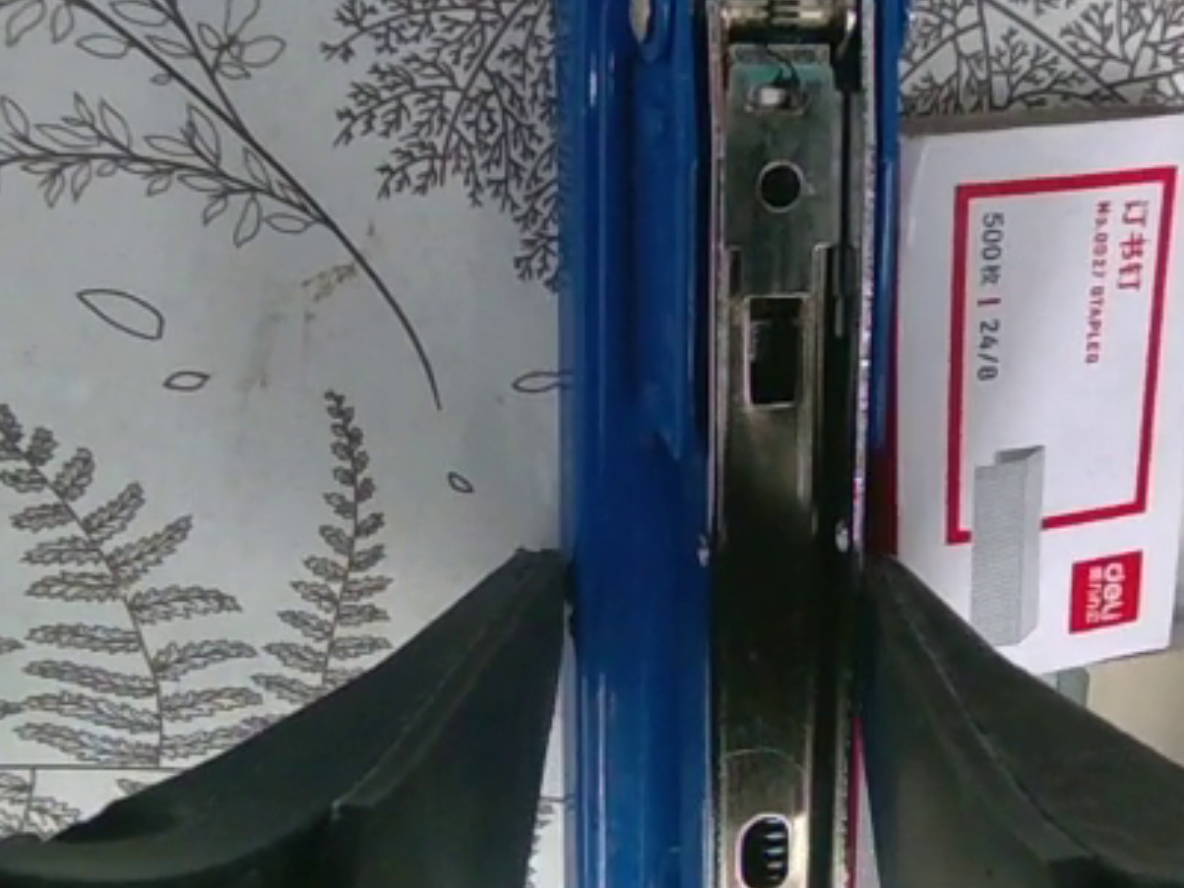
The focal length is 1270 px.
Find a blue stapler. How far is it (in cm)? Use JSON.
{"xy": [730, 13], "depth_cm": 12.1}
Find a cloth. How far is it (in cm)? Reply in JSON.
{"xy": [16, 379], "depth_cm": 13.0}
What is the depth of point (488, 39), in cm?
13.1
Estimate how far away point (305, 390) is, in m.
0.14
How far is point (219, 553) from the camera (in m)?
0.14
